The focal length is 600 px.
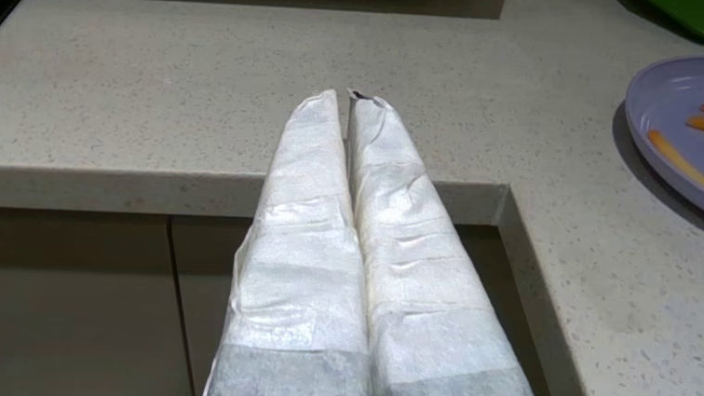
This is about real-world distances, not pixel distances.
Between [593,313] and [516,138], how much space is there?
0.134m

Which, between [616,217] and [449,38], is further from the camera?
[449,38]

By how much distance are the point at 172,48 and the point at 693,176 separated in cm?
37.6

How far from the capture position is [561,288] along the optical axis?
33.2 cm

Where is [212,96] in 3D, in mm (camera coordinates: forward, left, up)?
(424, 102, 74)

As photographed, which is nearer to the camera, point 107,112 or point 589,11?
point 107,112

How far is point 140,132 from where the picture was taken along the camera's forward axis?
0.392 meters

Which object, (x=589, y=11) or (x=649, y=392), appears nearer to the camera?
(x=649, y=392)

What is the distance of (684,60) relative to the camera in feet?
1.536

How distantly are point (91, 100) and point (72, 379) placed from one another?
278mm

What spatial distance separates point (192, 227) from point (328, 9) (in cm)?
23.9

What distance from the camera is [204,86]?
1.418 ft

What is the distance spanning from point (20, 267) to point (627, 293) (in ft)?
1.287

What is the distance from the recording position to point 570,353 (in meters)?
0.307

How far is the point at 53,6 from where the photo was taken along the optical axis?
487 mm

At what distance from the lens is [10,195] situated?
0.368 m

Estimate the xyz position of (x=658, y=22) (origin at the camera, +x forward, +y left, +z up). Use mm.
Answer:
(544, -267, 155)

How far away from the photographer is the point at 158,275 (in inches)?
17.03

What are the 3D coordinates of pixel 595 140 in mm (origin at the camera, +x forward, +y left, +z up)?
(417, -161, 40)

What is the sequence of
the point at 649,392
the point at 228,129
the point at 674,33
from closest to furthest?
the point at 649,392 → the point at 228,129 → the point at 674,33

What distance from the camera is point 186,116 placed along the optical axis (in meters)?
0.407

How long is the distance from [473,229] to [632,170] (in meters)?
0.106

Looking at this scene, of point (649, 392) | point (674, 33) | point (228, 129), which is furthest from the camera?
point (674, 33)
